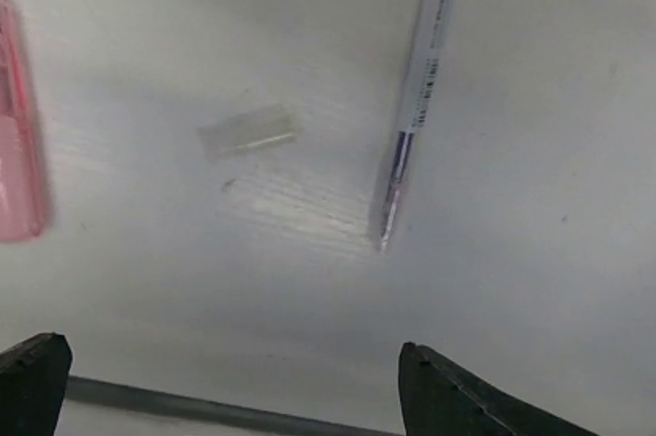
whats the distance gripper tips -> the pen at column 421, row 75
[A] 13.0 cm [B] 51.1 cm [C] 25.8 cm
A

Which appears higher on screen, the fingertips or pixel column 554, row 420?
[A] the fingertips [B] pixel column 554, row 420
A

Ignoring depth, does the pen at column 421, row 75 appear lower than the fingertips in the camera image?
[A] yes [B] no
B

